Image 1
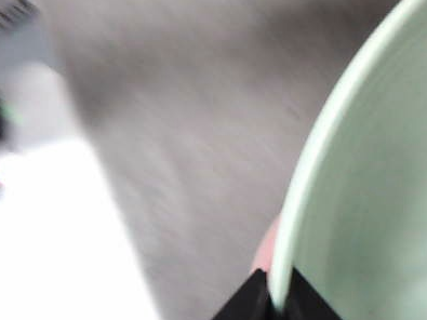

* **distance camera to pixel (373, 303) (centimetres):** 16
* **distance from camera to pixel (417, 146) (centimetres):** 15
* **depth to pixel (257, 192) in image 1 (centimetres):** 38
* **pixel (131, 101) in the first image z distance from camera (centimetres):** 45
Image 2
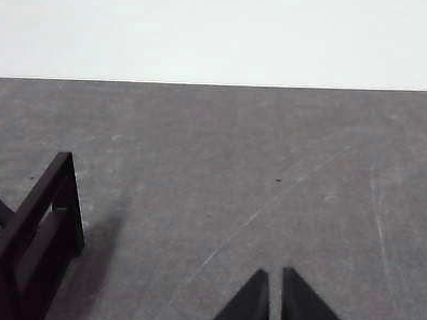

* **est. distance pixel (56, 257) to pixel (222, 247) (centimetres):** 12
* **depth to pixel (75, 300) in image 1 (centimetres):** 38
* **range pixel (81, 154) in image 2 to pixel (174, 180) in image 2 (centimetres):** 11
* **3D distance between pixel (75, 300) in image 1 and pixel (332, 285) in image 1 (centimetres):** 27
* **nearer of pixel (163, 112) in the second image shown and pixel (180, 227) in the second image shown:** pixel (180, 227) in the second image shown
